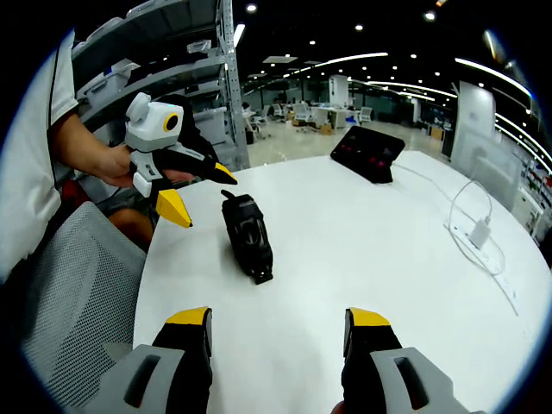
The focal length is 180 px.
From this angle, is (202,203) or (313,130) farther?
(313,130)

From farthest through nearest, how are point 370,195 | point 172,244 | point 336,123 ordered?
point 336,123 → point 370,195 → point 172,244

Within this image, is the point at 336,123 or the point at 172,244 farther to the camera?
the point at 336,123

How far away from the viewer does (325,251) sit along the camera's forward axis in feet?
0.837

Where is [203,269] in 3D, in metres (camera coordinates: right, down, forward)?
(-0.109, 0.073, 0.245)

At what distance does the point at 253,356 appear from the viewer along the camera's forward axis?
0.147m

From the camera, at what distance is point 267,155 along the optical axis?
9.012 ft

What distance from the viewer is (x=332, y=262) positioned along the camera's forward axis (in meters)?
0.239

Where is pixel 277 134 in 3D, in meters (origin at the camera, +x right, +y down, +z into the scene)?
(-0.011, -1.992, 3.917)

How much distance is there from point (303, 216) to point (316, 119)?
14.420ft

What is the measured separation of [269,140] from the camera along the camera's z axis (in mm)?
3514

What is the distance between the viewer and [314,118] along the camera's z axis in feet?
13.040

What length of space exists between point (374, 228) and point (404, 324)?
172mm

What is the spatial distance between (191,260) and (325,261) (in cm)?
20.4

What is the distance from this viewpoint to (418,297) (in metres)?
0.170

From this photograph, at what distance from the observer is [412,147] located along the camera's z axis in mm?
2773

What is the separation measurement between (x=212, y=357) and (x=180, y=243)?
0.689ft

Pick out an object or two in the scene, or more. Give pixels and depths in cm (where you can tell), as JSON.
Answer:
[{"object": "mesh chair", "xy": [78, 285]}, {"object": "tape measure", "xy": [247, 235], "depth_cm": 21.0}]
